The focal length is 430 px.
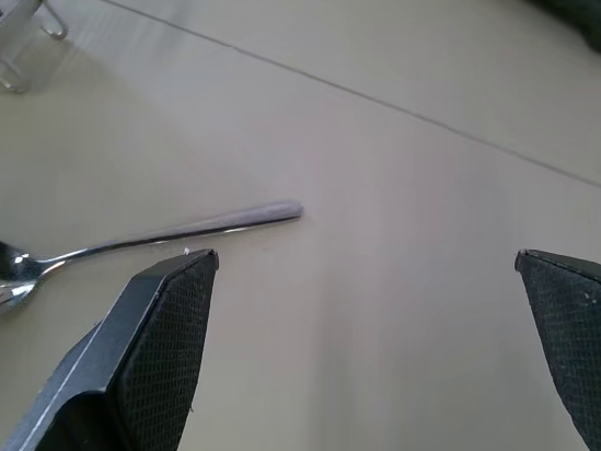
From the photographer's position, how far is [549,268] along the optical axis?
0.091m

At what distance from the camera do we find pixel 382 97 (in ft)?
1.089

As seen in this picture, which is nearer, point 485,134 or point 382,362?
point 382,362

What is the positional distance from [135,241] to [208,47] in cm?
16.2

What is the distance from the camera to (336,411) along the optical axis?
0.628ft

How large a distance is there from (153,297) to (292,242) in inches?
6.51

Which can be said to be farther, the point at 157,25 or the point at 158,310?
the point at 157,25

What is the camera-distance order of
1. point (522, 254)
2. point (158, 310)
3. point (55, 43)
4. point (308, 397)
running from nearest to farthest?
1. point (158, 310)
2. point (522, 254)
3. point (308, 397)
4. point (55, 43)

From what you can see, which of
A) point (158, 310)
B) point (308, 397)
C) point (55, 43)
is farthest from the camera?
point (55, 43)

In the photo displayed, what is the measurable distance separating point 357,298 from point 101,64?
213mm

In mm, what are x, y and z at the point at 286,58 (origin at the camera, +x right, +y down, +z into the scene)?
(-10, -123, 322)

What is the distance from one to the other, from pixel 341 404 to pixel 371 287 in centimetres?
6.5

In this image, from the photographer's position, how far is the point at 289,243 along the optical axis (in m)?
0.235

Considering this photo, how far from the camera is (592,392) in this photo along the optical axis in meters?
0.074

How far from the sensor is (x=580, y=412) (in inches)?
3.03

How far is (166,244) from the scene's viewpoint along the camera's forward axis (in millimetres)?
215

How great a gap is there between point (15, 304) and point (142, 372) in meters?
0.155

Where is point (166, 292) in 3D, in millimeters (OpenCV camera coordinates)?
(-23, 12, 74)

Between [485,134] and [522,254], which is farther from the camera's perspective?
[485,134]

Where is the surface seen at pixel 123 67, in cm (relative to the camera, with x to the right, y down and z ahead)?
(-11.2, -10.0, 27.4)

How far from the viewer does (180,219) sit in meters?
0.226

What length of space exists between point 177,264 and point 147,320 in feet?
0.078

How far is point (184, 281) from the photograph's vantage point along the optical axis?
3.24 inches
